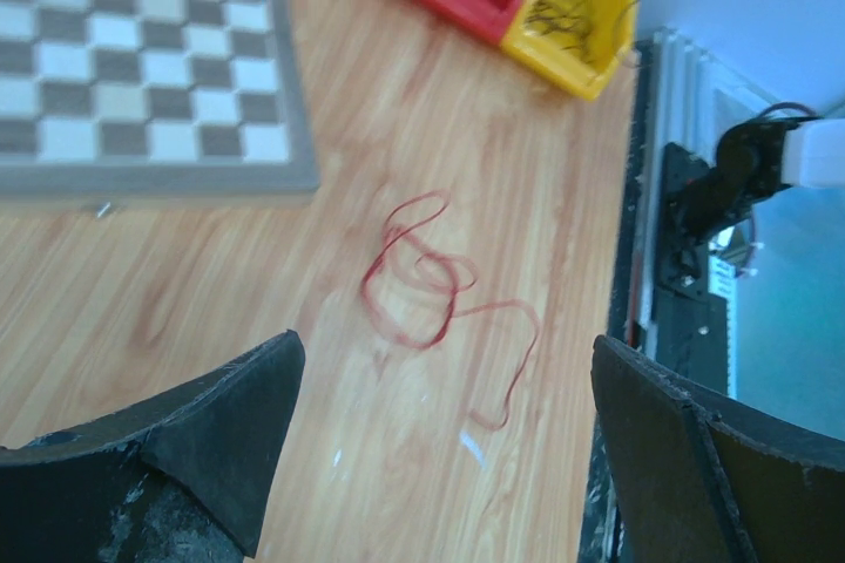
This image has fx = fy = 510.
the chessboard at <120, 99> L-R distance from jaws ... 9.1 inches left
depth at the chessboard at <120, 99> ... 13.9 inches
